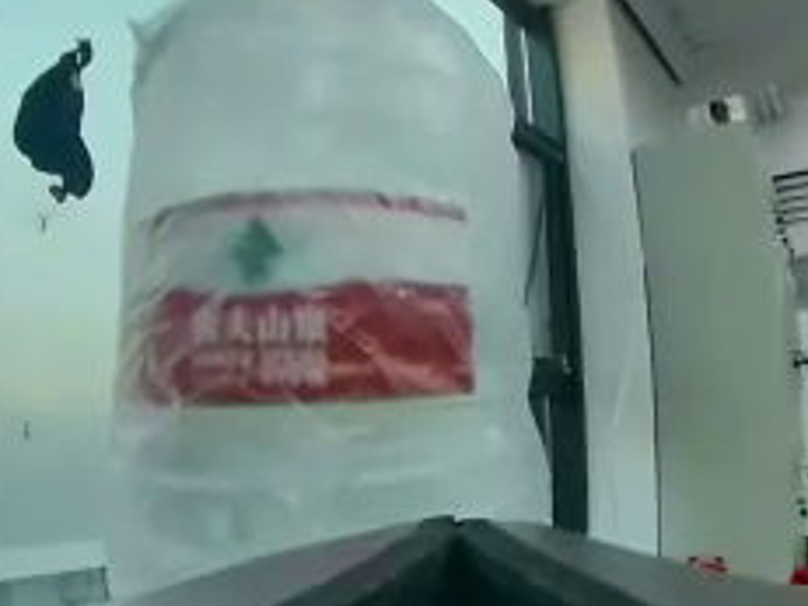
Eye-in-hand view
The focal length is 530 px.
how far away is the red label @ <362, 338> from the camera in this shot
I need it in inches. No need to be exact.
Approx. 9 inches
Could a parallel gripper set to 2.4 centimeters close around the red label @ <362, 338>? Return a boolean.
False
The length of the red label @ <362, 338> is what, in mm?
Approx. 166 millimeters
